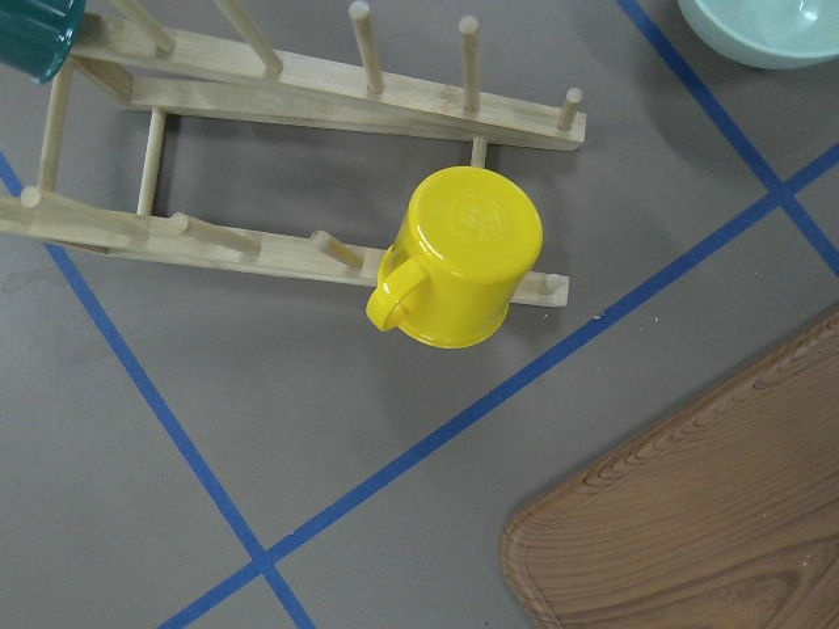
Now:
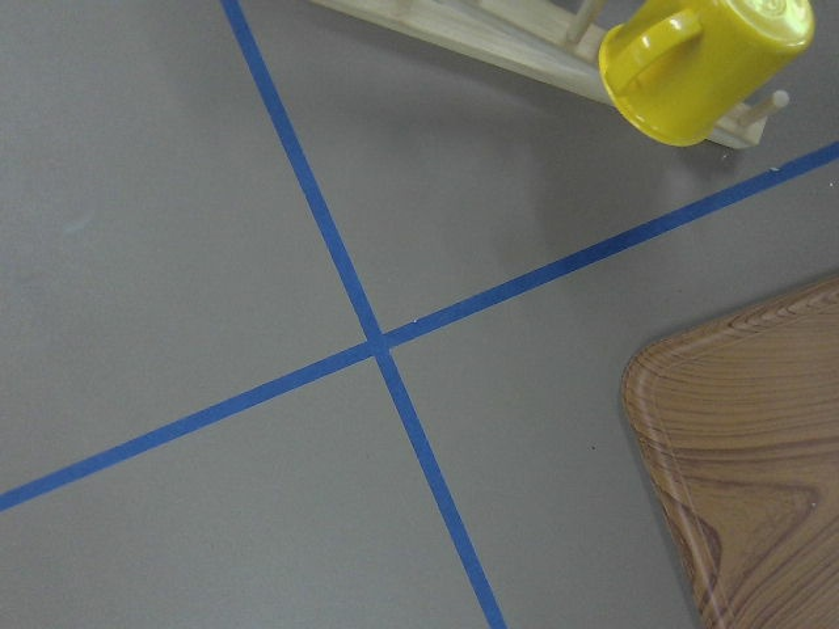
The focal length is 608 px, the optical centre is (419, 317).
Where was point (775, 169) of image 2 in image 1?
[597, 317]
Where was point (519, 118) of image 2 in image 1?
[347, 323]
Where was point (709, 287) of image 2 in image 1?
[562, 443]
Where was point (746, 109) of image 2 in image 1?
[545, 278]
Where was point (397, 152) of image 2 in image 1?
[244, 378]
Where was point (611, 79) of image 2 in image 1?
[372, 317]
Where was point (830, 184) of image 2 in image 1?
[655, 318]
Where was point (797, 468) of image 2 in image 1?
[686, 612]
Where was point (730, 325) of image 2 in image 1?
[585, 482]
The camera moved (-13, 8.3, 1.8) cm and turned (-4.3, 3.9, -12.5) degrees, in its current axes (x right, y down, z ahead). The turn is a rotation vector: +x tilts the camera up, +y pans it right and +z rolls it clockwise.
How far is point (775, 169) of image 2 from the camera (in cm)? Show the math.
In image 1: (597, 317)
Lens distortion: small
Without the rotation = (597, 317) rotated by (4.3, -3.9, 12.5) degrees = (554, 306)
Disparity in x = 554 − 775 = -221 px
Pixels from centre = 554 − 419 = 135 px
Depth = (focal length × move right − pixels from centre × move ahead) / disparity = (608 × (-13) − 135 × 1.8) / (-221) = (-7904 − 243) / (-221) = -8147 / (-221) = 36.9 cm
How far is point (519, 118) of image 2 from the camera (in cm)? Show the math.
In image 1: (347, 323)
Lens distortion: small
Without the rotation = (347, 323) rotated by (4.3, -3.9, 12.5) degrees = (310, 257)
Disparity in x = 310 − 519 = -209 px
Pixels from centre = 310 − 419 = -109 px
Depth = (focal length × move right − pixels from centre × move ahead) / disparity = (608 × (-13) − (-109) × 1.8) / (-209) = (-7904 − (-196.2)) / (-209) = -7707.8 / (-209) = 36.9 cm
